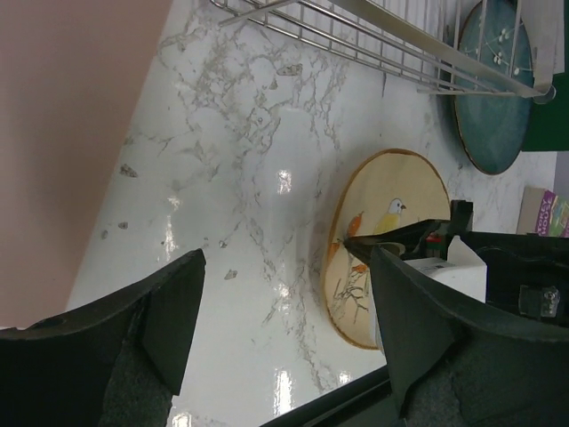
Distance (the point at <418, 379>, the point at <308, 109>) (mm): 241
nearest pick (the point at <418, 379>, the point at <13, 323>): point at <418, 379>
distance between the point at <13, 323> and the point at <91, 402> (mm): 165
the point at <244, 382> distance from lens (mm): 284
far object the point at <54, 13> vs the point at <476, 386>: point at <54, 13>
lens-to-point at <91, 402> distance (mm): 68
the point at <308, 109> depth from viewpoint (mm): 293
